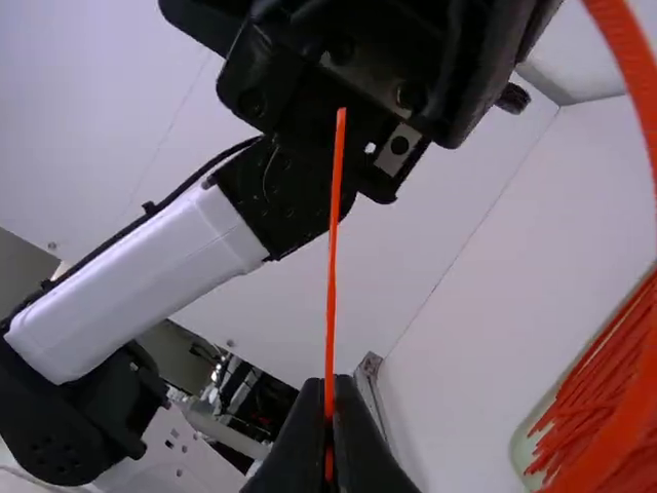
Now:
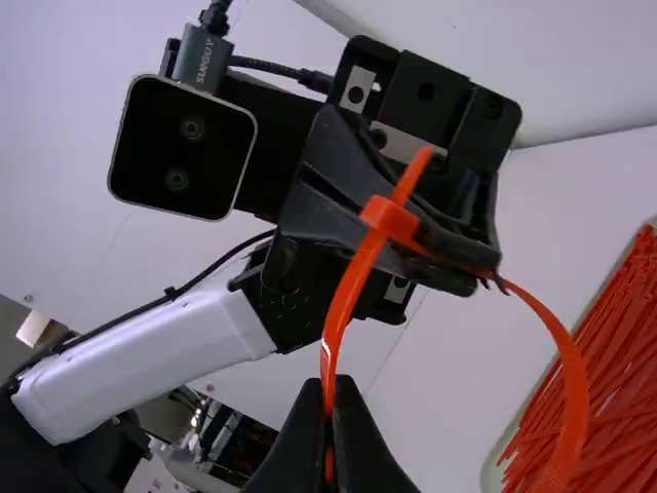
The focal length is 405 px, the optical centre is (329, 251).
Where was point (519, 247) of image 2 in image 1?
[565, 210]
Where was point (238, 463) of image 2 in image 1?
[256, 418]
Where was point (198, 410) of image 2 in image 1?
[218, 365]
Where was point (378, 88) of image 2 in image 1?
out of view
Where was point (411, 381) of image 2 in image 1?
[436, 347]
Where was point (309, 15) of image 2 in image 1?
out of view
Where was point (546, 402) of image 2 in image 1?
[589, 374]
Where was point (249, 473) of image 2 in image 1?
[266, 428]
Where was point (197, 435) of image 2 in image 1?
[217, 389]
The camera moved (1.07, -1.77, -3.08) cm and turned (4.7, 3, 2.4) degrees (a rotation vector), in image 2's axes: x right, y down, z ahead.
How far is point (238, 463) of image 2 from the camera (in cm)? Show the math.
Same point in image 1: (256, 418)
Lens distortion: small
Without the rotation = (256, 418) rotated by (-4.7, -3, -2.4) degrees = (239, 464)
Shift in x = 239 - 238 = 1 px, too small to triangulate
Estimated depth ≈ 177.5 cm
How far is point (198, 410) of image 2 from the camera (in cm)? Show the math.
Same point in image 1: (218, 365)
Lens distortion: small
Without the rotation = (218, 365) rotated by (-4.7, -3, -2.4) degrees = (197, 409)
Shift in x = 197 - 198 = -1 px, too small to triangulate
Estimated depth ≈ 209.5 cm
